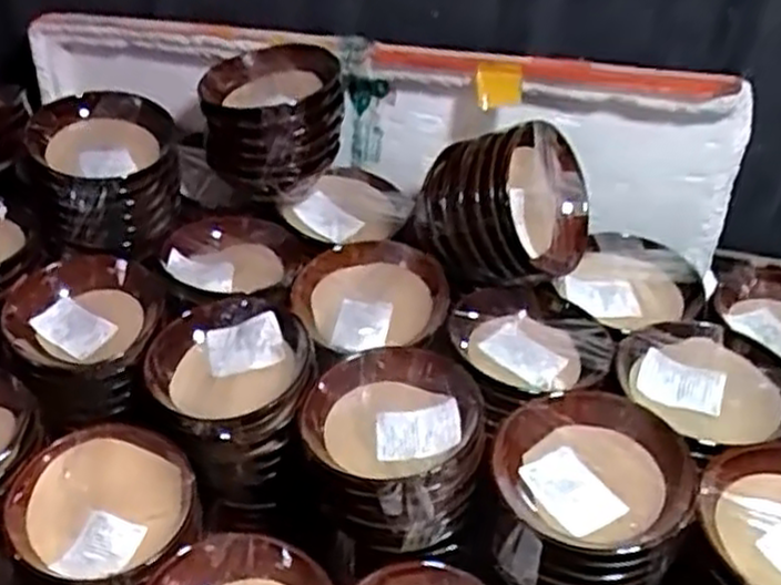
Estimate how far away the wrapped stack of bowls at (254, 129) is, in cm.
87.0
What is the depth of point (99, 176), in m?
0.759
